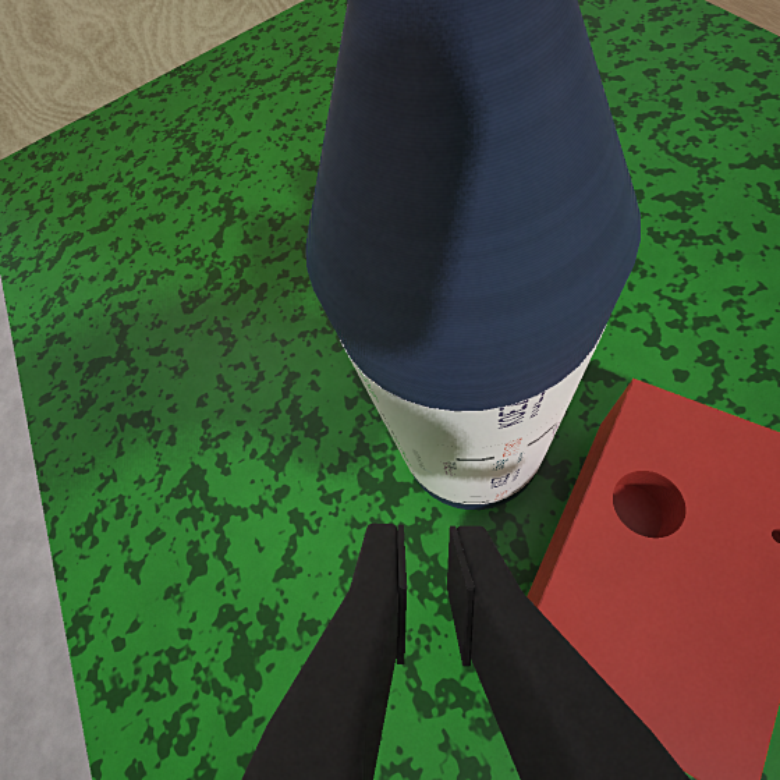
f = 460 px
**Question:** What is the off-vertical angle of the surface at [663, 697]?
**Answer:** 90°.

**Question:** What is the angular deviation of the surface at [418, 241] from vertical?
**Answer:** 26°.

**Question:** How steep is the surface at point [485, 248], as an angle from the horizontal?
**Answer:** 64°.

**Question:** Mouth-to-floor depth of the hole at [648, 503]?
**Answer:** 2.2 cm.

